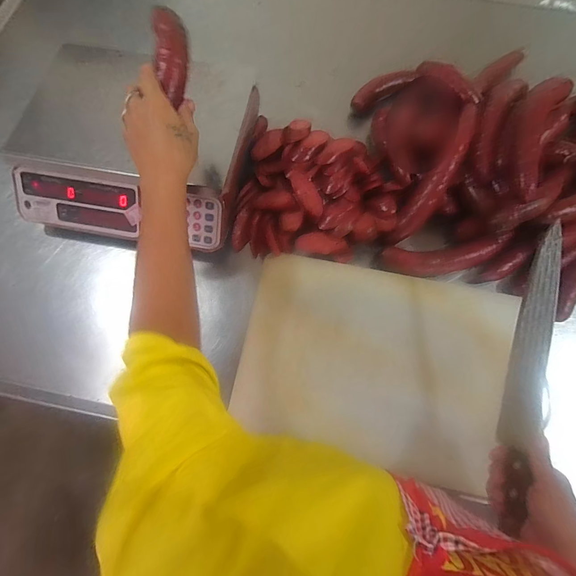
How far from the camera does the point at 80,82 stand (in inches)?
20.77

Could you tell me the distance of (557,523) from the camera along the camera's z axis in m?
0.30

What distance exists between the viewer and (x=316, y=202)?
50.0 centimetres

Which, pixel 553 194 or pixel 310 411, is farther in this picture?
pixel 553 194

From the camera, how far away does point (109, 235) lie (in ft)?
1.71

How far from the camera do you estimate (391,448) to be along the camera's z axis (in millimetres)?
424

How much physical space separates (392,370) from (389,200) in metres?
0.27

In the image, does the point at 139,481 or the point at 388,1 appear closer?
the point at 139,481

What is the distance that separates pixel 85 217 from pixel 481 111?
0.67 meters

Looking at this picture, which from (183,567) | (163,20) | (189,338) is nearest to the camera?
(183,567)

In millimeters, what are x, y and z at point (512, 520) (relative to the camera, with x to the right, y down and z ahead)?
(246, 256, 337)

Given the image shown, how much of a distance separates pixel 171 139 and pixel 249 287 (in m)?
0.26

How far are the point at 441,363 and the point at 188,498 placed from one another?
397mm

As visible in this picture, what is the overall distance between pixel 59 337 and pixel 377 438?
52.0 centimetres

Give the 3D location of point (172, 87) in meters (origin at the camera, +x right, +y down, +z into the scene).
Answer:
(-0.134, -0.231, 0.364)

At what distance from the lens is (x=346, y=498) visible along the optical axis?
22.7 cm

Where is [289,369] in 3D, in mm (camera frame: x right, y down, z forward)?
(2, 122, 457)

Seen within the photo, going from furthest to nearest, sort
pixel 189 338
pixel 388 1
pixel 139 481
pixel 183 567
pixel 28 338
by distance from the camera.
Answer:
pixel 388 1 → pixel 28 338 → pixel 189 338 → pixel 139 481 → pixel 183 567

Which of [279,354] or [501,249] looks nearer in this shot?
[279,354]

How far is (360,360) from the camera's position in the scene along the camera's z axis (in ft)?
1.55

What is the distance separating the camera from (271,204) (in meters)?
0.52

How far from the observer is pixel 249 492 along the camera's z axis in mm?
203

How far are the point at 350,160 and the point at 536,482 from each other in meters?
0.48
